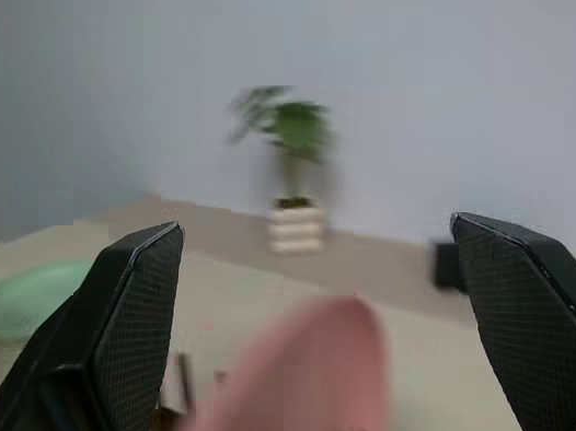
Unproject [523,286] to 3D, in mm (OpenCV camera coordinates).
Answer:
(41, 12, 75)

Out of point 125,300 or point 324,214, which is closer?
point 125,300

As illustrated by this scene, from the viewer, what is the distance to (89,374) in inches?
2.25

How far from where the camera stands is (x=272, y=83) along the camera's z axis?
78.0 cm

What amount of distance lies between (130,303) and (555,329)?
0.067 meters

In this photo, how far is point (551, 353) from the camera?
0.068 meters

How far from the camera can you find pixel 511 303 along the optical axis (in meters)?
0.079

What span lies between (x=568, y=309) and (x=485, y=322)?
0.025m

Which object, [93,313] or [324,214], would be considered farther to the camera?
[324,214]

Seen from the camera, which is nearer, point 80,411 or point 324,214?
point 80,411

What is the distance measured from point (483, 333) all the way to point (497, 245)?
2.0 centimetres

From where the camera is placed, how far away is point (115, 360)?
6.4 cm

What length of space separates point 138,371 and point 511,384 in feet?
0.219

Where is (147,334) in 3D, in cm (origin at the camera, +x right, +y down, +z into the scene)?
(-2.5, 2.1, 7.7)

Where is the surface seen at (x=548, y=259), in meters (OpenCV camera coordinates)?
(0.043, 0.007, 0.073)

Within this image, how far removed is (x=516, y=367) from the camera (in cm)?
7.8

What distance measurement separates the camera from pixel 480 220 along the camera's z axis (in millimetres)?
94

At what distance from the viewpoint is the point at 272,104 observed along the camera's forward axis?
27.90 inches

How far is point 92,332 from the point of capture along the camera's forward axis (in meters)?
0.060
